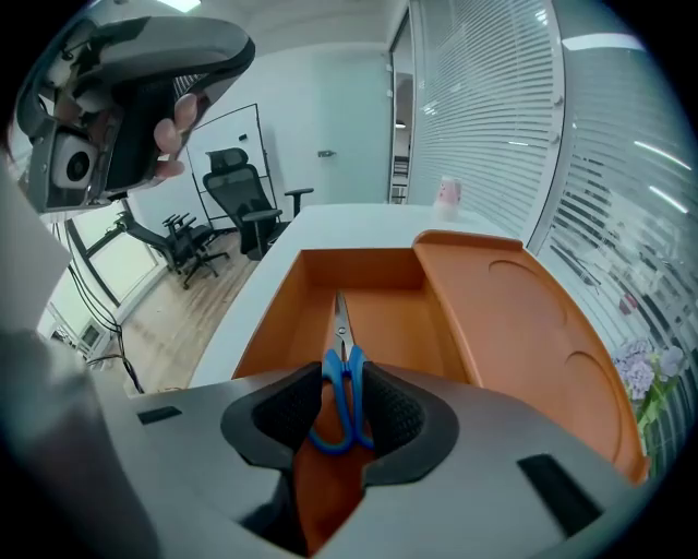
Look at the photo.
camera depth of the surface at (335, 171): 189.1 cm.
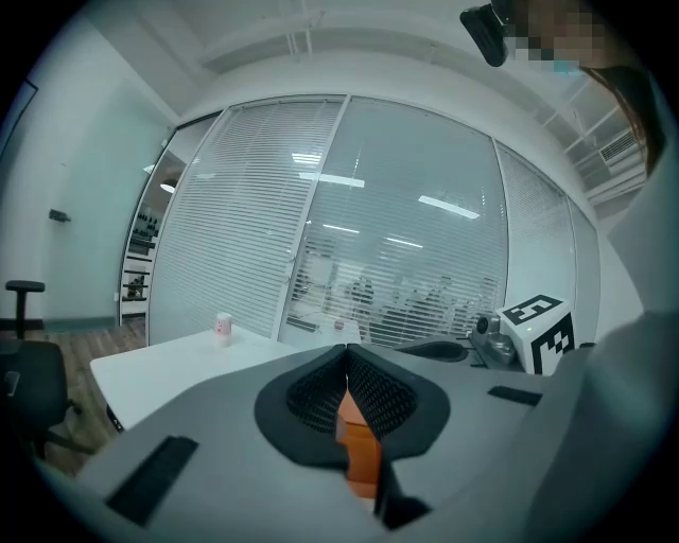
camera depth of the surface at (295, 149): 78.6 cm.
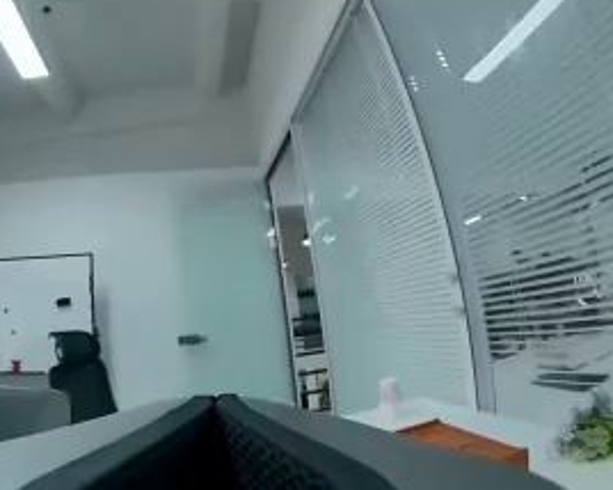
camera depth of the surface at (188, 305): 265.5 cm.
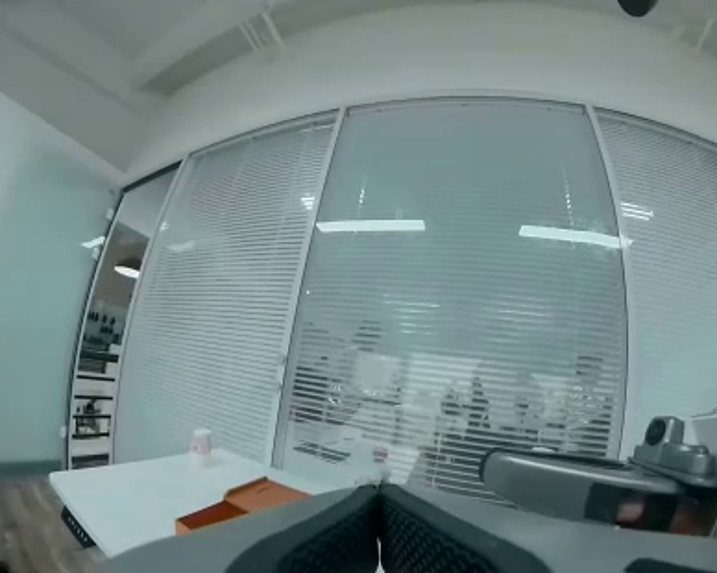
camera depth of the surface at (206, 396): 99.6 cm.
